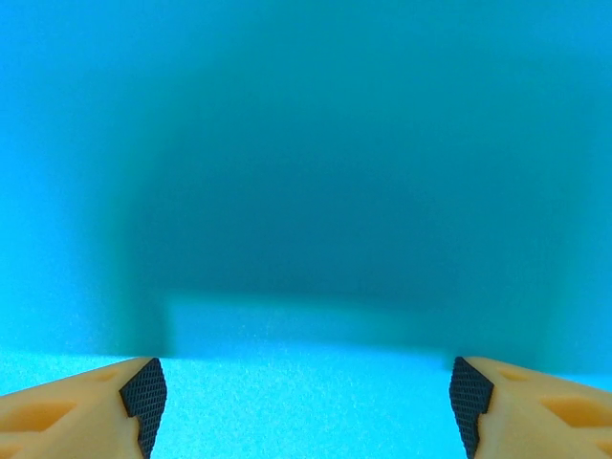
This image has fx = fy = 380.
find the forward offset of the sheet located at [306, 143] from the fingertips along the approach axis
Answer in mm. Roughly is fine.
15 millimeters.
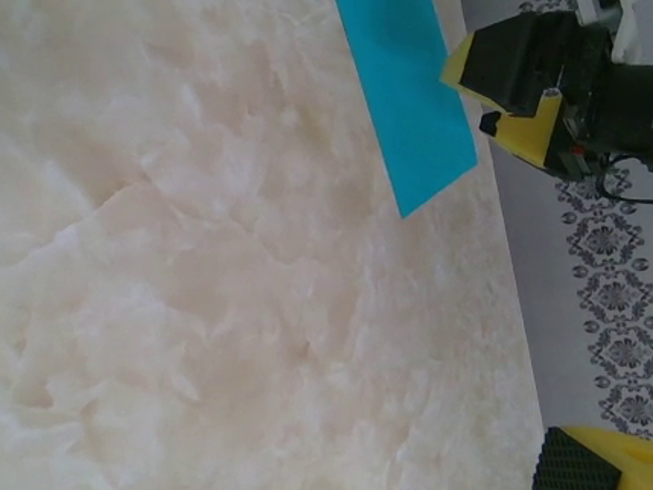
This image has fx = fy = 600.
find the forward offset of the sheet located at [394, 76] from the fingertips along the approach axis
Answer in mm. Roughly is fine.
403 millimeters.
